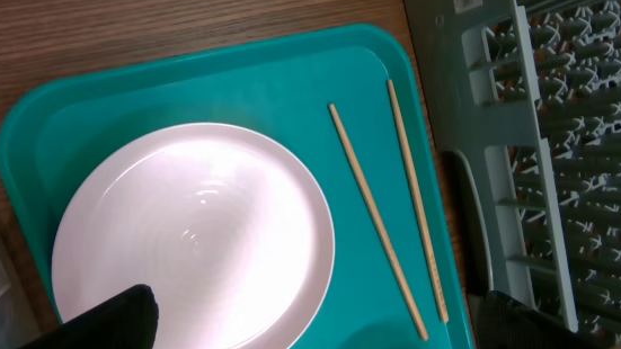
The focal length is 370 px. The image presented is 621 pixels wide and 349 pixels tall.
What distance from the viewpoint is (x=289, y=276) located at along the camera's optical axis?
29.3 centimetres

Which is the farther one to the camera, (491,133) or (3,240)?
(491,133)

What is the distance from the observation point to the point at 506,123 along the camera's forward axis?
0.281 meters

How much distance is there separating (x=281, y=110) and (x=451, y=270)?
0.219 m

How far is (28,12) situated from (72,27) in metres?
0.024

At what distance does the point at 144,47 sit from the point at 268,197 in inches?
5.40

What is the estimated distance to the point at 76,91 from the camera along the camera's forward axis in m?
0.233

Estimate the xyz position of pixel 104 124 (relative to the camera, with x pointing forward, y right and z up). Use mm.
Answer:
(247, -138, 34)

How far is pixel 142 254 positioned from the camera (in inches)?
10.04

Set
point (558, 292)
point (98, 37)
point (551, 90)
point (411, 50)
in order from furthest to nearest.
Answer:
point (551, 90)
point (411, 50)
point (558, 292)
point (98, 37)

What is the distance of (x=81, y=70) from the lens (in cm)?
24.2

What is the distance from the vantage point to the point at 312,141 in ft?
0.992

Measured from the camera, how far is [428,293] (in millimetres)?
352

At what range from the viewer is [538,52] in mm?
370

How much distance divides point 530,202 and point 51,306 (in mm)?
354

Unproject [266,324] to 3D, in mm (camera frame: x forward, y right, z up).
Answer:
(287, -34, -118)

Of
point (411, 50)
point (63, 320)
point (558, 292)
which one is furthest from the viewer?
point (411, 50)

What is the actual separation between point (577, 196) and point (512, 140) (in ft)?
0.675

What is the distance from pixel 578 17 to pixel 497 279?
0.965ft

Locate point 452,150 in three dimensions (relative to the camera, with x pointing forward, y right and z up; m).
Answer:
(0.336, 0.132, 0.023)

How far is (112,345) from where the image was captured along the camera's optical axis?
0.247 ft

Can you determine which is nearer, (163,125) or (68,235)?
(68,235)
